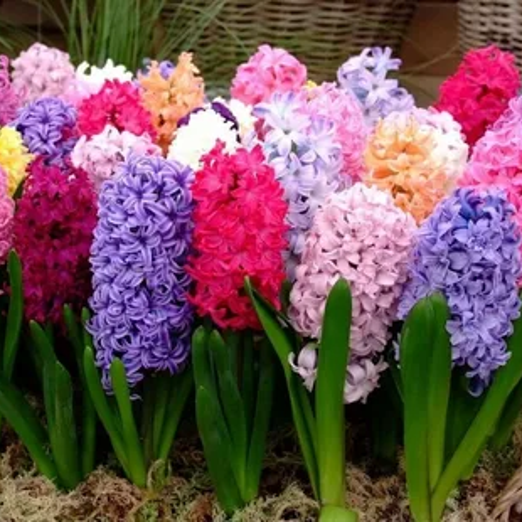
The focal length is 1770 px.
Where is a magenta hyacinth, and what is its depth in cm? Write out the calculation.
Position in the image: (54, 239)
Edge pixels: (51, 322), (58, 167)
Size in pixels = sqrt((58 - 51)^2 + (322 - 167)^2) = 155 px
True size ≈ 9.5 cm
Distance from the camera = focal length * true size / size in pixels = 1770 * 9.5 / 155 = 108.5 cm
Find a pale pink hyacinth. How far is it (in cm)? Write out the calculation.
Position in the image: (361, 261)
Edge pixels: (354, 394), (362, 184)
Size in pixels = sqrt((362 - 354)^2 + (394 - 184)^2) = 210 px
True size ≈ 12.2 cm
Distance from the camera = focal length * true size / size in pixels = 1770 * 12.2 / 210 = 102.8 cm
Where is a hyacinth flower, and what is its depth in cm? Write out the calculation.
Position in the image: (228, 303)
Edge pixels: (231, 509), (241, 149)
Size in pixels = sqrt((241 - 231)^2 + (509 - 149)^2) = 360 px
True size ≈ 21.2 cm
Distance from the camera = focal length * true size / size in pixels = 1770 * 21.2 / 360 = 104.2 cm
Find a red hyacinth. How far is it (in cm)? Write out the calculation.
Position in the image: (236, 236)
Edge pixels: (231, 327), (241, 149)
Size in pixels = sqrt((241 - 231)^2 + (327 - 149)^2) = 178 px
True size ≈ 10.4 cm
Distance from the camera = focal length * true size / size in pixels = 1770 * 10.4 / 178 = 103.4 cm
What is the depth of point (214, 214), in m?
1.032
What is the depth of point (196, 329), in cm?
106.9
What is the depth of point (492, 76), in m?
1.243
